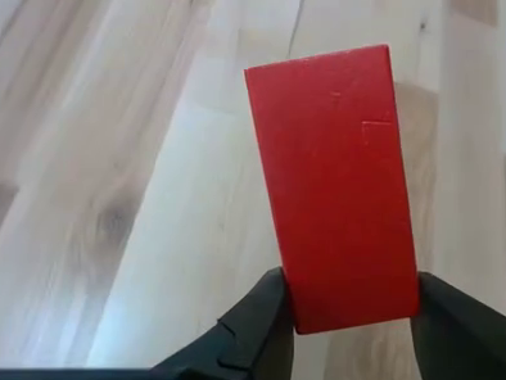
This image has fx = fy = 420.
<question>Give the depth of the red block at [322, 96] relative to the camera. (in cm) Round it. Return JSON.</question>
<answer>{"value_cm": 9}</answer>
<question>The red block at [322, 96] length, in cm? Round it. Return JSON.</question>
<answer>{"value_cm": 6}</answer>
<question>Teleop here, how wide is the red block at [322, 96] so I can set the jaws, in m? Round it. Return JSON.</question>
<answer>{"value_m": 0.03}</answer>
